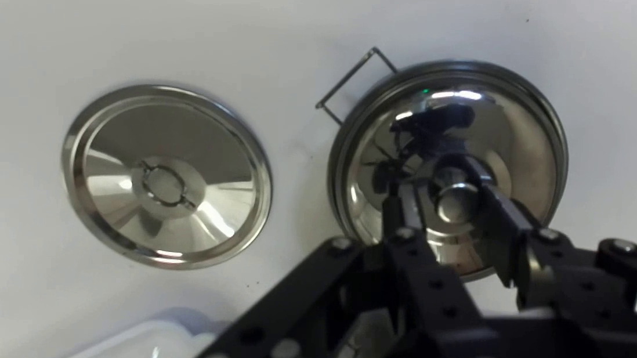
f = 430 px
Q: how far away is the shiny steel lid near (166, 165) from the camera in this shot
A: 21.1cm
Q: How wide do my fingers need to spread to hold the shiny steel lid near (166, 165)?
A: 10.1cm
